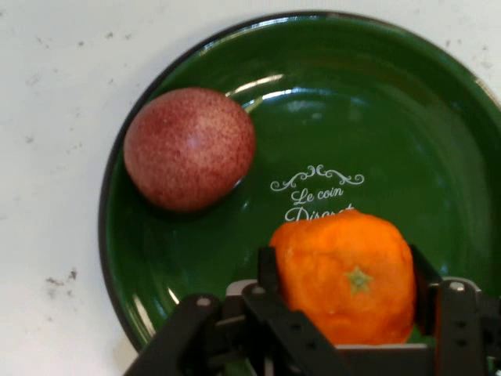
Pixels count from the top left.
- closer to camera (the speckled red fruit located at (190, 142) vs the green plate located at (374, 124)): The speckled red fruit
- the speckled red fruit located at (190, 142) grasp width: 6.4 centimeters
